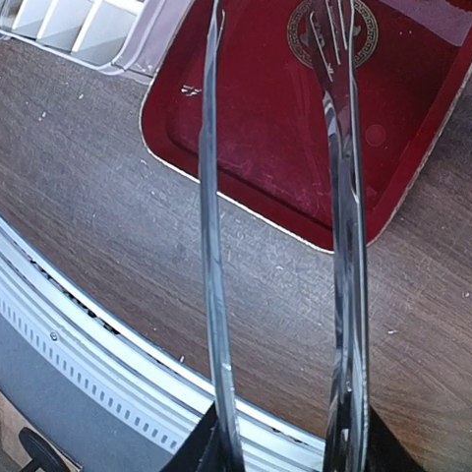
Prompt: Along the gripper's pointing direction, how far is the fingertip plane from the dark-red tray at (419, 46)? No need to be exact.
Response: The dark-red tray is 135 millimetres ahead.

Prompt: Tell me the up/down offset of the dark-red tray relative to the end effector's line of sight in the wrist image. No need to be exact.
Response: Looks like 122 millimetres up.

Prompt: Which way must you shift to be aligned with the dark-red tray: left or right?
Response: From what I can see, right.

